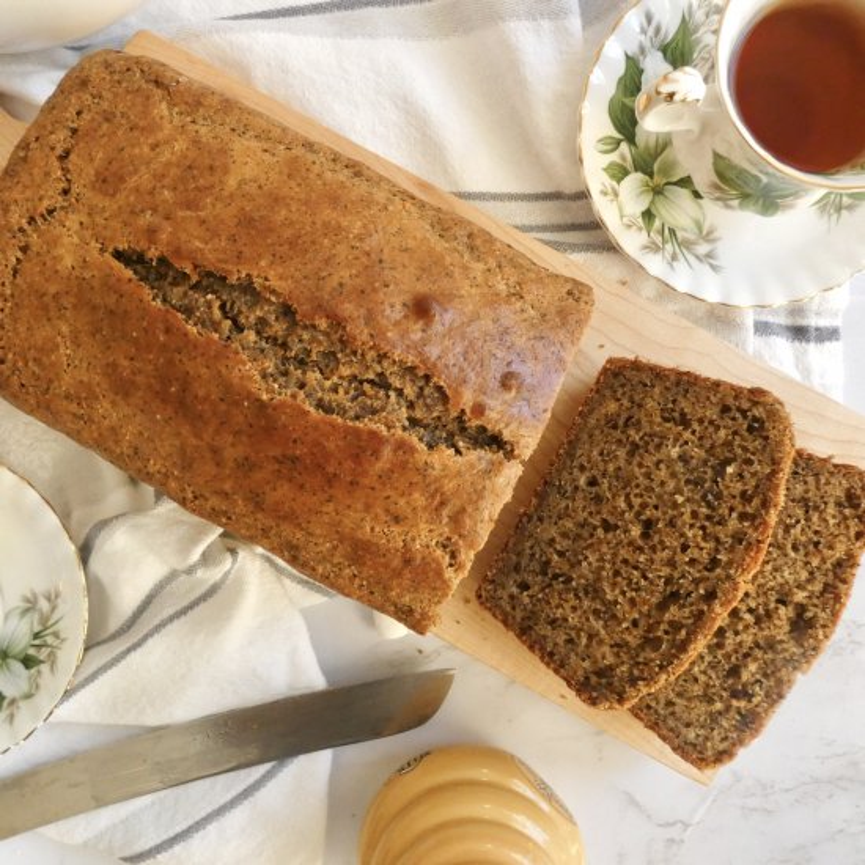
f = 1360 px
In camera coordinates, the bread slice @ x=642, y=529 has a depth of 46.5 cm.
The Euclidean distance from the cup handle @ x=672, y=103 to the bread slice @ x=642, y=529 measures 14.2 cm.
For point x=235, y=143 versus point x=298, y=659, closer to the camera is point x=235, y=143.
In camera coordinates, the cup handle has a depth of 44.1 cm.
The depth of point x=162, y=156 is 41.5 cm.
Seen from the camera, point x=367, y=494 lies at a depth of 41.0 cm.
